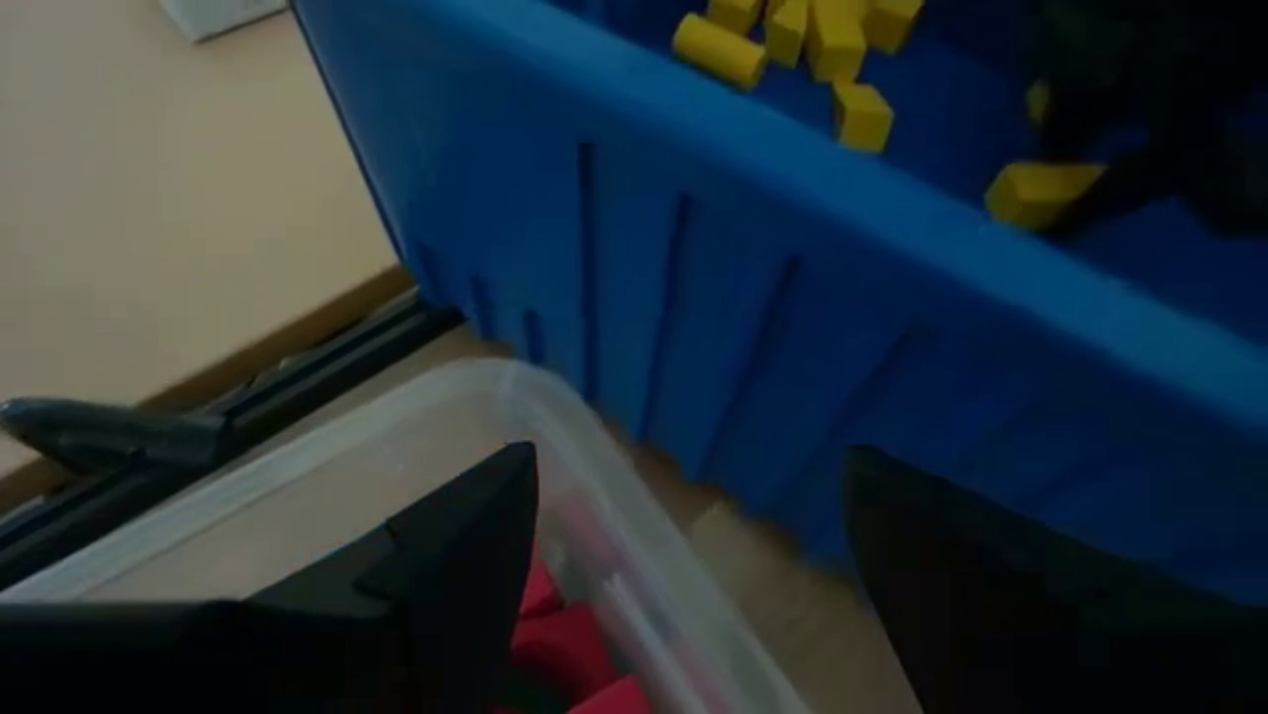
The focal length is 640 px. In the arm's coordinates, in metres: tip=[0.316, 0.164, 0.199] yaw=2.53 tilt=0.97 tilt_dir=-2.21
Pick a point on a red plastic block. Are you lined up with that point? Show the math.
Red plastic block: pixel (557, 643)
Where the gripper would land if lowered vertically: (673, 570)
Offset right in the picture ≈ -0.033 m
Offset up in the picture ≈ 0.002 m
Picture right, in the arm's axes = (cos(yaw), sin(yaw)) = (cos(2.53), sin(2.53)) = (-0.819, 0.574)
Picture up, in the arm's axes = (-sin(yaw), cos(yaw)) = (-0.574, -0.819)
Move = offset right × picture right + offset up × picture up = -0.033 × (-0.819, 0.574) + 0.002 × (-0.574, -0.819) = (0.026, -0.021) m
New position = tip + move = (0.316, 0.164) + (0.026, -0.021) = (0.342, 0.143) m
Length of the move = √(0.026² + (-0.021)²) = 0.033 m
Lined up (within 0.02 m)? 0.033 ≥ 0.02, so no
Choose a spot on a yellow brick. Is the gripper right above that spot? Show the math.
Yellow brick: pixel (1033, 189)
Where the gripper would land if lowered vertically: (673, 570)
Offset right in the picture ≈ 0.220 m
Offset up in the picture ≈ 0.241 m
Picture right, in the arm's axes = (cos(yaw), sin(yaw)) = (cos(2.53), sin(2.53)) = (-0.819, 0.574)
Picture up, in the arm's axes = (-sin(yaw), cos(yaw)) = (-0.574, -0.819)
Move = offset right × picture right + offset up × picture up = 0.220 × (-0.819, 0.574) + 0.241 × (-0.574, -0.819) = (-0.319, -0.071) m
New position = tip + move = (0.316, 0.164) + (-0.319, -0.071) = (-0.003, 0.093) m
Length of the move = √((-0.319)² + (-0.071)²) = 0.327 m
Lined up (within 0.02 m)? 0.327 ≥ 0.02, so no
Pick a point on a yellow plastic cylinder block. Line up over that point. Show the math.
Yellow plastic cylinder block: pixel (710, 46)
Where the gripper would land if lowered vertically: (673, 570)
Offset right in the picture ≈ 0.041 m
Offset up in the picture ≈ 0.357 m
Picture right, in the arm's axes = (cos(yaw), sin(yaw)) = (cos(2.53), sin(2.53)) = (-0.819, 0.574)
Picture up, in the arm's axes = (-sin(yaw), cos(yaw)) = (-0.574, -0.819)
Move = offset right × picture right + offset up × picture up = 0.041 × (-0.819, 0.574) + 0.357 × (-0.574, -0.819) = (-0.238, -0.269) m
New position = tip + move = (0.316, 0.164) + (-0.238, -0.269) = (0.078, -0.105) m
Length of the move = √((-0.238)² + (-0.269)²) = 0.359 m
Lined up to begin with (within 0.02 m)? 0.359 ≥ 0.02, so no
